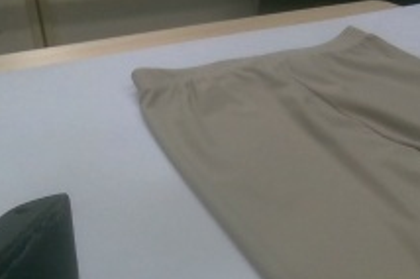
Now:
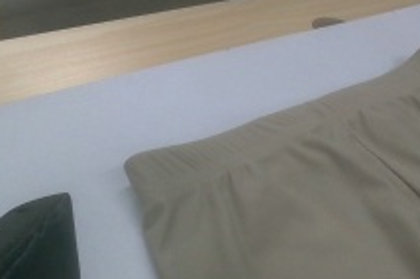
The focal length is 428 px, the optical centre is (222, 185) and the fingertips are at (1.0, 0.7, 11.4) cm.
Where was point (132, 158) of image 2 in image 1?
[135, 69]
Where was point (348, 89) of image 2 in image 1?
[285, 49]
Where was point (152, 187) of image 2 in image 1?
[145, 81]
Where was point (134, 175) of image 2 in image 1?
[136, 77]
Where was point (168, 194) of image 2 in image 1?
[154, 85]
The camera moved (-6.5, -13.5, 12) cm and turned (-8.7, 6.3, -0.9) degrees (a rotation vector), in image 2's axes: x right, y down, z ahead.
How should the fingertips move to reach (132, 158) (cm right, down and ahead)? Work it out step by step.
In image 1: (135, 69)
Lens distortion: small
Without the rotation = (135, 69) rotated by (8.7, -6.3, 0.9) degrees = (81, -11)
Parallax in y = -11 - 158 = -169 px
Pixels from centre = -11 - 185 = -196 px
Depth = (focal length * move down - pixels from centre * move ahead) / parallax = (428 * (-13.5) - (-196) * 12) / (-169) = (-5778 - (-2352)) / (-169) = -3426 / (-169) = 20.3 cm
Right of the camera = (x - centre x) * depth / focal length = (132 - 222) * 20.3 / 428 = -4.3 cm
Down from the camera = (y - centre y) * depth / focal length = (158 - 185) * 20.3 / 428 = -1.3 cm
Offset = (right, down, depth) - fingertips = (-4.3, -1.3, 20.3) - (1.0, 0.7, 11.4) = (-5.3, -2.0, 8.9) cm
If I closed now, would that point be between the fingertips? no
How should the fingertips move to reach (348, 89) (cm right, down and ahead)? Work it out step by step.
In image 1: (285, 49)
Lens distortion: small
Without the rotation = (285, 49) rotated by (8.7, -6.3, 0.9) degrees = (243, -24)
Parallax in y = -24 - 89 = -113 px
Pixels from centre = -24 - 185 = -209 px
Depth = (focal length * move down - pixels from centre * move ahead) / parallax = (428 * (-13.5) - (-209) * 12) / (-113) = (-5778 - (-2508)) / (-113) = -3270 / (-113) = 28.9 cm
Right of the camera = (x - centre x) * depth / focal length = (348 - 222) * 28.9 / 428 = 8.5 cm
Down from the camera = (y - centre y) * depth / focal length = (89 - 185) * 28.9 / 428 = -6.5 cm
Offset = (right, down, depth) - fingertips = (8.5, -6.5, 28.9) - (1.0, 0.7, 11.4) = (7.5, -7.2, 17.5) cm
If I closed now, would that point be between the fingertips? no
